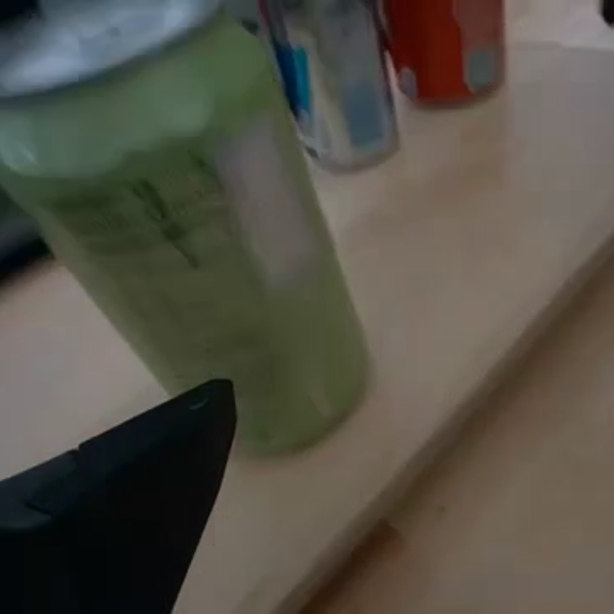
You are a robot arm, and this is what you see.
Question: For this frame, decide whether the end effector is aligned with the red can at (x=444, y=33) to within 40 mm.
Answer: Nope.

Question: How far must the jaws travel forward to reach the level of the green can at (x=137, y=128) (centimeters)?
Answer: 2.2 cm.

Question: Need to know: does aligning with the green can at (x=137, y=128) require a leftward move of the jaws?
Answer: Yep.

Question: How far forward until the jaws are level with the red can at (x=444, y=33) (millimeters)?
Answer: 219 mm.

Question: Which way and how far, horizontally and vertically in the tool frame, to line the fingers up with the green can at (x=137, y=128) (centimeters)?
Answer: 6.0 cm to the left, then 5.2 cm up.

